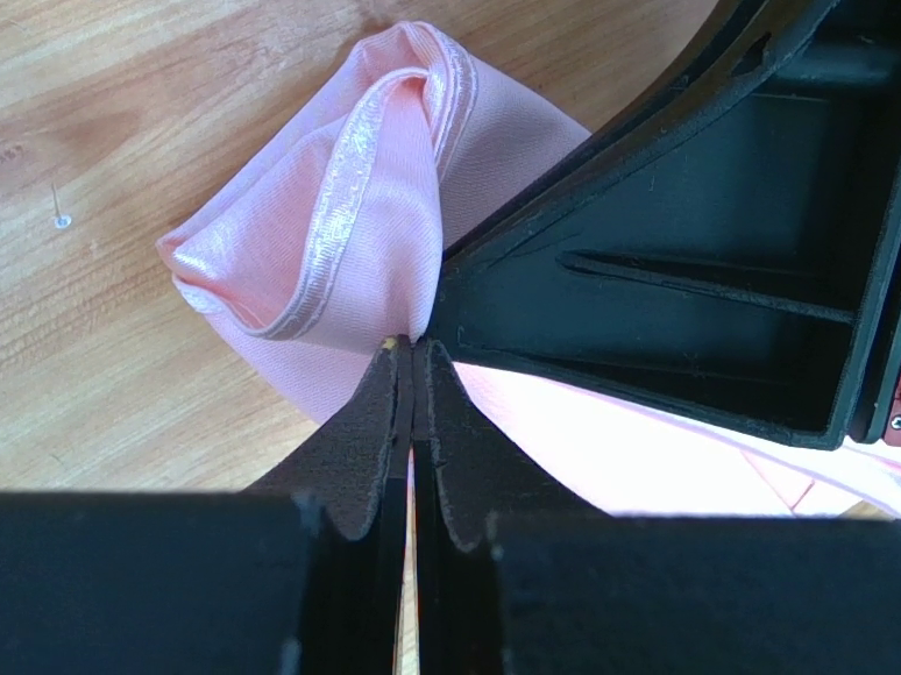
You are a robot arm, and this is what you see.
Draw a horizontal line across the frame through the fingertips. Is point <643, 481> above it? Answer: No.
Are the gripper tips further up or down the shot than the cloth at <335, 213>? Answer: Down.
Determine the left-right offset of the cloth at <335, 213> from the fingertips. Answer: Left 1.4 centimetres.
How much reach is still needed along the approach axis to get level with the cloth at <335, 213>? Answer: 1.2 centimetres.
